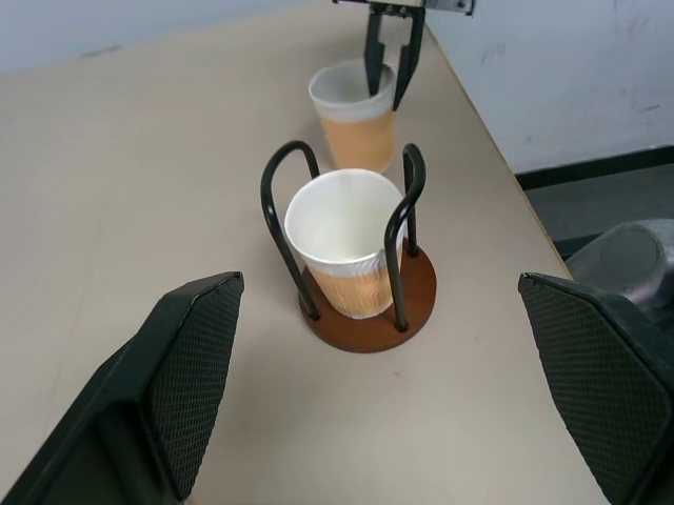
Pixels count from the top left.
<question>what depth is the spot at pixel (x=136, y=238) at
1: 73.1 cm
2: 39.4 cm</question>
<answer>2</answer>
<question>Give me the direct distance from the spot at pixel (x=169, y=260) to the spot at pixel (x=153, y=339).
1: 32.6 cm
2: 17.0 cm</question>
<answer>1</answer>
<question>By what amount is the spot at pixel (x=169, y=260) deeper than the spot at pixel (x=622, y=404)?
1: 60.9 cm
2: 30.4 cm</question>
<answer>2</answer>
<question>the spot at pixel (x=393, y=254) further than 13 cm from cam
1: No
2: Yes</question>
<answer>2</answer>
